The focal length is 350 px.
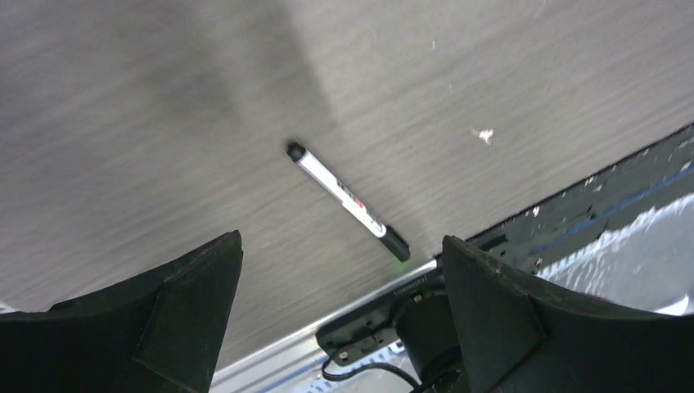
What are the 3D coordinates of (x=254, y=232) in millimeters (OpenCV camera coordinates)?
(-62, 23, 239)

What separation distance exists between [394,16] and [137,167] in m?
0.16

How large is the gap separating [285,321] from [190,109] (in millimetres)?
199

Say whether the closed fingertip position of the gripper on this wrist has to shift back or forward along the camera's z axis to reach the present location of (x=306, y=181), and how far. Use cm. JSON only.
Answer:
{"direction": "forward", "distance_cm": 7.7}

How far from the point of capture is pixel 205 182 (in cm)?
20.5

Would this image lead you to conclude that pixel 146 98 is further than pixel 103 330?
Yes

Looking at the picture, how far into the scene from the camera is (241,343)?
30.5cm

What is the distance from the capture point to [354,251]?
0.28 metres

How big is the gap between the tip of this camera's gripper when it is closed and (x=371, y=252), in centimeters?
14.1

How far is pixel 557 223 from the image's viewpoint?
0.34m

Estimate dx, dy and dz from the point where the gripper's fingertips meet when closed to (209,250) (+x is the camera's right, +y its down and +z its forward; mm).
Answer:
(-44, 0, -30)

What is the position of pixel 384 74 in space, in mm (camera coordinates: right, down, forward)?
(21, -71, 200)

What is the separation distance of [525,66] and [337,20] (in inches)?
5.10

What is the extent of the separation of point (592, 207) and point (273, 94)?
1.074 ft

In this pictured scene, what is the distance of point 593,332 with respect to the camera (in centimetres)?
5.8

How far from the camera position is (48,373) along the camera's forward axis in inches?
2.20

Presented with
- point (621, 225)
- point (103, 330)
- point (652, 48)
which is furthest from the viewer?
point (621, 225)

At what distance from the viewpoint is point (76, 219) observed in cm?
19.5

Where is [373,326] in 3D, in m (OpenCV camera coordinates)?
(0.026, 0.121, 0.337)

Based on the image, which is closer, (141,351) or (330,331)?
(141,351)

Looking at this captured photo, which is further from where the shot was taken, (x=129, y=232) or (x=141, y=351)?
(x=129, y=232)

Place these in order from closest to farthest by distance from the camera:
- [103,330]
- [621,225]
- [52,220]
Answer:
[103,330] → [52,220] → [621,225]

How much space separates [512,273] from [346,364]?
1.007 ft

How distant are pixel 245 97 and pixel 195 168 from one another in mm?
50

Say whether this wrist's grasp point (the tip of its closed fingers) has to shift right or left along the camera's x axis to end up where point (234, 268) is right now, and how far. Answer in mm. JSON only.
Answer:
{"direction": "left", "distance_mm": 42}

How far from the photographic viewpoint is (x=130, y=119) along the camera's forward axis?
0.568 feet

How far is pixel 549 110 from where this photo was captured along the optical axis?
10.05 inches
